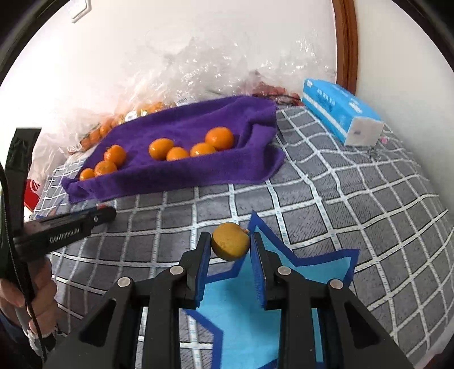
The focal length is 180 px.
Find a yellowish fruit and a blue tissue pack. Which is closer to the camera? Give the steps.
Yellowish fruit: at (230, 244), depth ≈ 11.0 cm
Blue tissue pack: at (340, 111), depth ≈ 20.3 cm
Compare the depths: 11.0 < 20.3
Answer: yellowish fruit
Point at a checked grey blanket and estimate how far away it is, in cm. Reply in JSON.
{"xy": [354, 204], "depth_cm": 15.4}
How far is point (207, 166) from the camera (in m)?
0.197
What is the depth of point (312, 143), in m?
0.228
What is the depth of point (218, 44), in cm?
32.5
